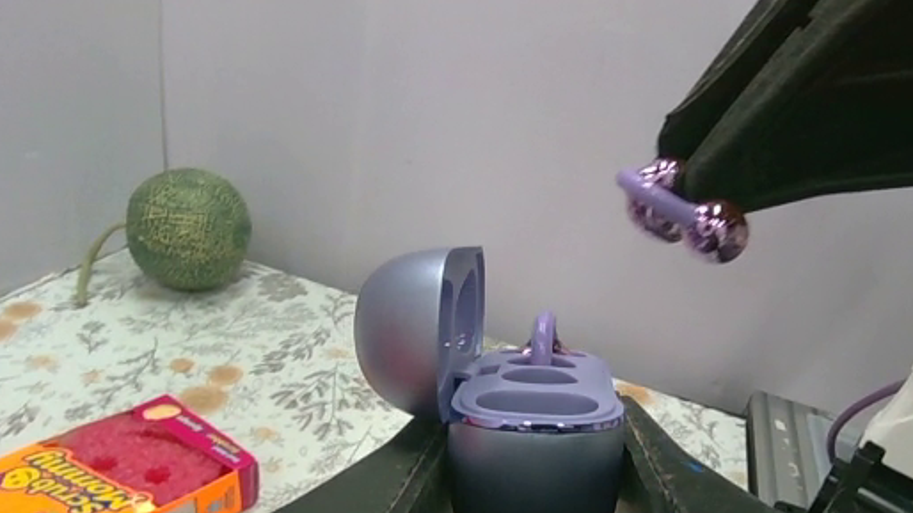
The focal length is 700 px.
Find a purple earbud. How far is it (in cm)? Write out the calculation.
Position in the image: (714, 228)
Edge pixels: (627, 171), (736, 255)
Size in pixels = √((736 - 627)² + (255 - 171)²) = 138 px
Actual size ≈ 2.9 cm
Distance from the camera = focal length · actual size / size in pixels = 700 · 2.9 / 138 = 14.7 cm
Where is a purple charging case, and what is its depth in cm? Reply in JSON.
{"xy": [533, 412], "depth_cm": 10.7}
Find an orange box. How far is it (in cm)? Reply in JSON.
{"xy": [45, 485], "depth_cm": 41.6}
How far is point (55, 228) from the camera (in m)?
0.707
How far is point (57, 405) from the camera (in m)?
0.535
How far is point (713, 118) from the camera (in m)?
0.147
